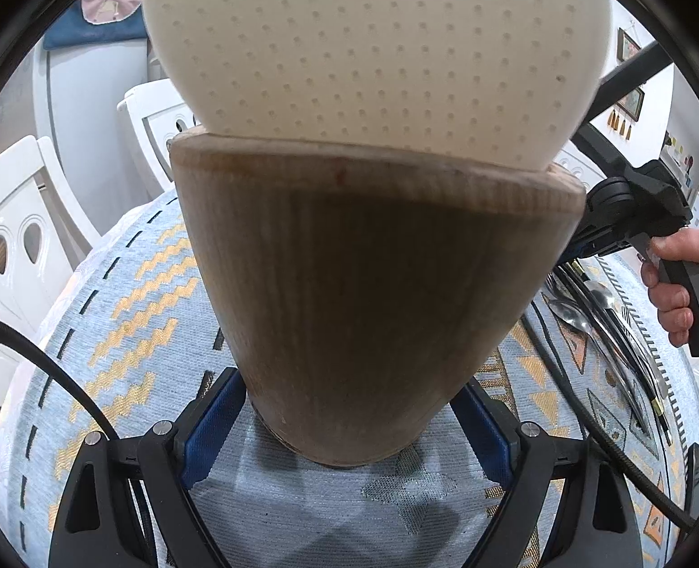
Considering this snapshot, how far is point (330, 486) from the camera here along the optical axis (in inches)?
3.84

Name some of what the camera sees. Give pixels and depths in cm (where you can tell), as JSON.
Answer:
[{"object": "black cable", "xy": [55, 368]}, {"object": "wooden utensil holder", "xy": [374, 287], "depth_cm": 4.4}]

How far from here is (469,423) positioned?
0.088 meters

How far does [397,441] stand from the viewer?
0.291 feet

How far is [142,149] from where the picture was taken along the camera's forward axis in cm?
29.8

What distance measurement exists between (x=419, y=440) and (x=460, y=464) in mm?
26

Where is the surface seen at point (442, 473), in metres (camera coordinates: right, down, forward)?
(0.045, 0.089, 0.104)

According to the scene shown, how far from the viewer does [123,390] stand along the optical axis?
0.109 m

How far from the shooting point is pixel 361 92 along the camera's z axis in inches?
1.42

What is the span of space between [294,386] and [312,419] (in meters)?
0.017

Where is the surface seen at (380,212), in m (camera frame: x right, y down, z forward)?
(0.004, -0.010, 0.037)

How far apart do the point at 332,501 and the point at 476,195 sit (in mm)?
123

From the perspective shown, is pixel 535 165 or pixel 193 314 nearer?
pixel 535 165

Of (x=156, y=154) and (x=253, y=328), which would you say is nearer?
(x=253, y=328)

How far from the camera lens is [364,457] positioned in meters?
0.092

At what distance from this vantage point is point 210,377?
0.128 metres

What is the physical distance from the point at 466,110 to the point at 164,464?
0.105 meters

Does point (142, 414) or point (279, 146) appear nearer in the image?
point (279, 146)
